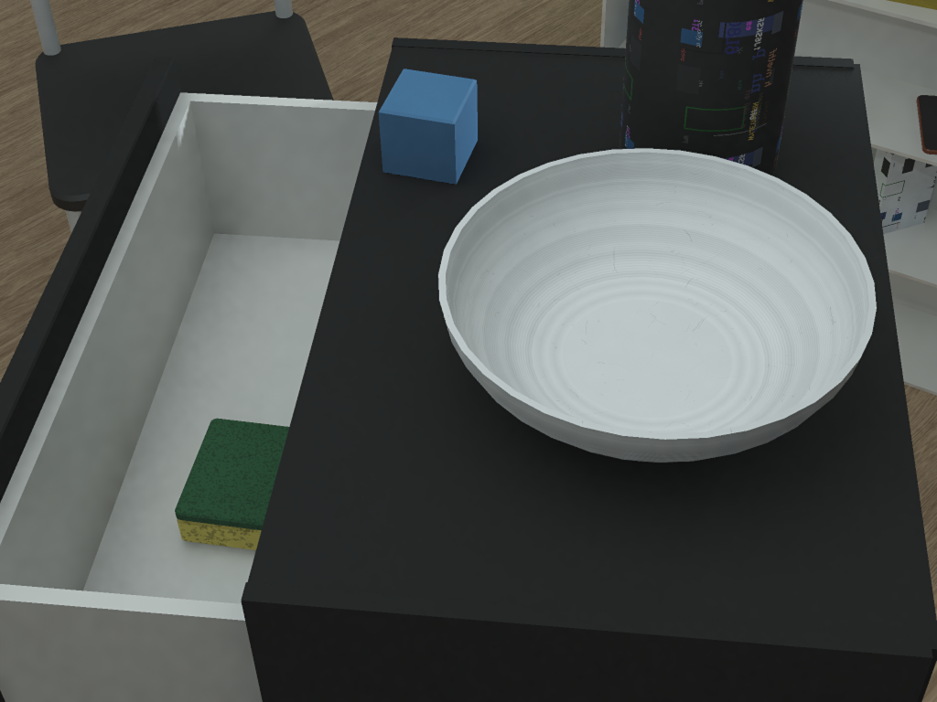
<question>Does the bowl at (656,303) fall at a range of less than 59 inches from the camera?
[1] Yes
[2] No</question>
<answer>1</answer>
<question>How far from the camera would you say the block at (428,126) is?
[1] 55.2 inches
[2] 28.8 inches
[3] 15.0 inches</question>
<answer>2</answer>
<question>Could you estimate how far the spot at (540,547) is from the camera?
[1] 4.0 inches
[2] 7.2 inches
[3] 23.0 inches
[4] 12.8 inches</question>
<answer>3</answer>
